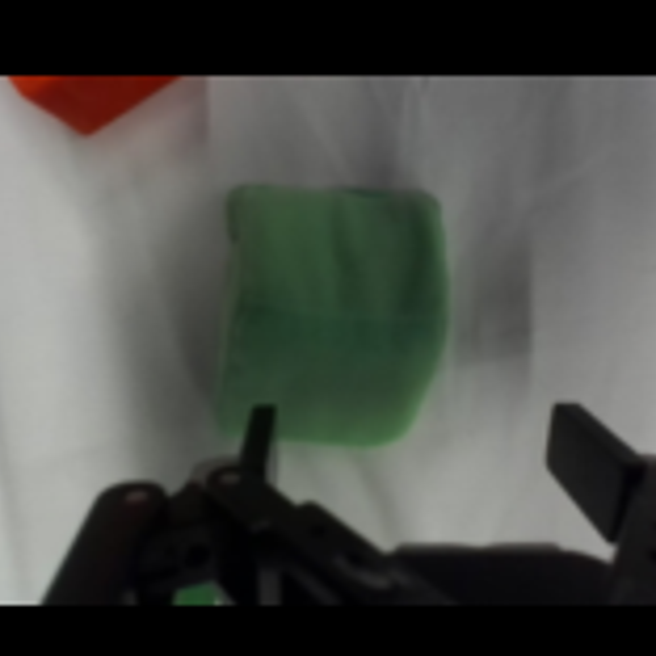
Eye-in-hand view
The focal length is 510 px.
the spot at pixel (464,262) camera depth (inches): 8.1
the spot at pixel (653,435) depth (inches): 8.8
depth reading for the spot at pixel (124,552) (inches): 3.3
